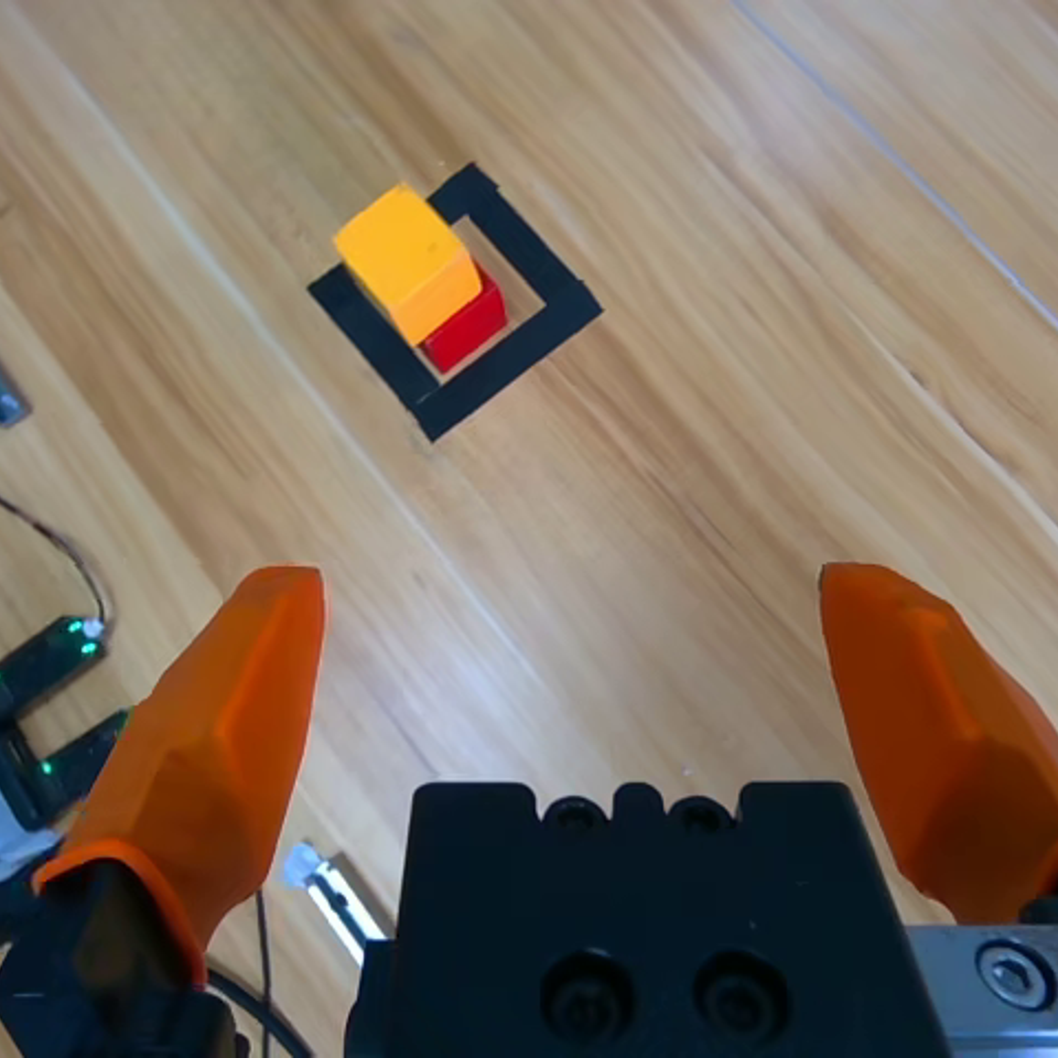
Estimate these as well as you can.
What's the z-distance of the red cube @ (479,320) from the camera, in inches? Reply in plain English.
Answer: The estimated depth of the red cube @ (479,320) from the camera is 15.2 inches.
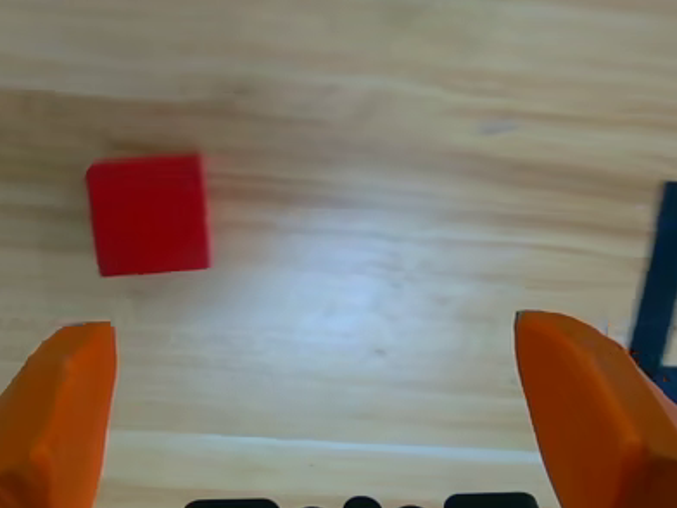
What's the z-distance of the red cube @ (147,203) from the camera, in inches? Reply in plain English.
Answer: The estimated depth of the red cube @ (147,203) from the camera is 9.3 inches.
